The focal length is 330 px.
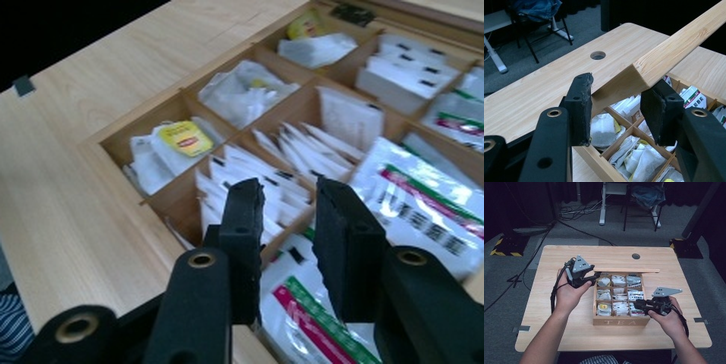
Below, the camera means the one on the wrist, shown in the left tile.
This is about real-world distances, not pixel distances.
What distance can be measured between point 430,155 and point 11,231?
1.078 feet

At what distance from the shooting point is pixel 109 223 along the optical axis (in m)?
0.275

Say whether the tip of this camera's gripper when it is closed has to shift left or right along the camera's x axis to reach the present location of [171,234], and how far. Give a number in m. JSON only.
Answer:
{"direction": "left", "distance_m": 0.050}

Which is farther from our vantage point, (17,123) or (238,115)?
(17,123)

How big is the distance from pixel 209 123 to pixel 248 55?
7.1cm

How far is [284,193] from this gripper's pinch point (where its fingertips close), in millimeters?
56

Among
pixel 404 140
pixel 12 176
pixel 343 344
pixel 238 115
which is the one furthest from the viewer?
pixel 12 176

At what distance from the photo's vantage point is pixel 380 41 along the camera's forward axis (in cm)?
23.9

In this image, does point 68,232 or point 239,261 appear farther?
point 68,232

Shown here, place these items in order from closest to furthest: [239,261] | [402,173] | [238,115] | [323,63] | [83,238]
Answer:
[239,261], [402,173], [238,115], [323,63], [83,238]

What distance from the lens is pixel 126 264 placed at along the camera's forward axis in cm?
24.9

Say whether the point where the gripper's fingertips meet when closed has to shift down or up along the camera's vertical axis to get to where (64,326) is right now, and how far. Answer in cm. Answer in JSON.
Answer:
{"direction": "down", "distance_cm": 1.8}

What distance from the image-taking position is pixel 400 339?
64mm

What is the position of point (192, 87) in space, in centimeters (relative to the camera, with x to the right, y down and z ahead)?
(-3.5, -6.9, 24.3)

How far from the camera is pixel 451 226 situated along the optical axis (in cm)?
13.8

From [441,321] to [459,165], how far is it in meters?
0.149

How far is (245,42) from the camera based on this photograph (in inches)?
10.25

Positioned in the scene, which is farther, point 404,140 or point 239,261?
point 404,140

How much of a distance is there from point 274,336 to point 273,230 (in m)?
0.047

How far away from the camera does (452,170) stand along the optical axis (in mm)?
171

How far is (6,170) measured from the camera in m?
0.340

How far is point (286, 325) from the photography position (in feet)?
0.473

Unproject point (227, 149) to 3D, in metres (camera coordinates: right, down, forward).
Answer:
(-0.008, -0.019, 0.194)

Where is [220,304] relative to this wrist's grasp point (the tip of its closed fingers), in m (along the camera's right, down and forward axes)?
(-0.019, 0.014, -0.056)

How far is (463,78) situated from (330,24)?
0.118m

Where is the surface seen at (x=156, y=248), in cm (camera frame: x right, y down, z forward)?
(-4.2, 3.3, 16.5)

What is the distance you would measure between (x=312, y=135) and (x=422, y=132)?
0.062 meters
